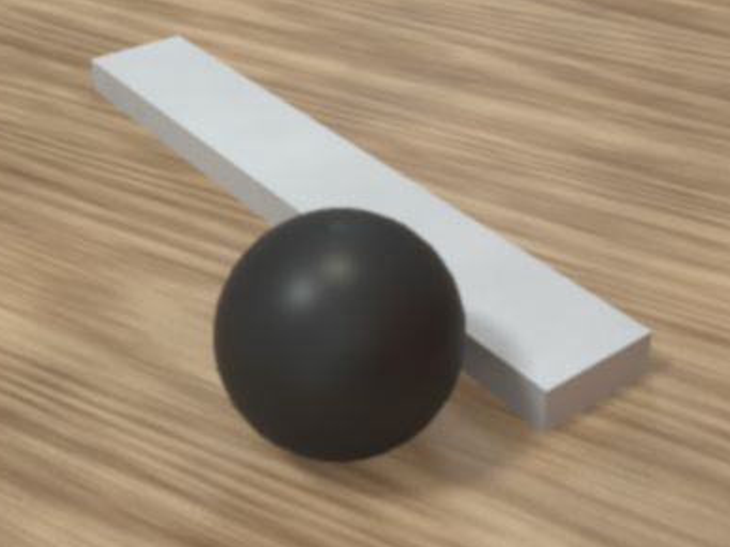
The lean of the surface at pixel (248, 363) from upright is 15°.
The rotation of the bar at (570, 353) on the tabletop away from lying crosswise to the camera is 54°.
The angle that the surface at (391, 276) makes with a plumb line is 54°.
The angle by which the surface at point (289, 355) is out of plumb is 27°.
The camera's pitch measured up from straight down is 56°.
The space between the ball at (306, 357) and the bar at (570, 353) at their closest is 0.8 cm.
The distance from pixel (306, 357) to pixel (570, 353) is 5.6 cm.
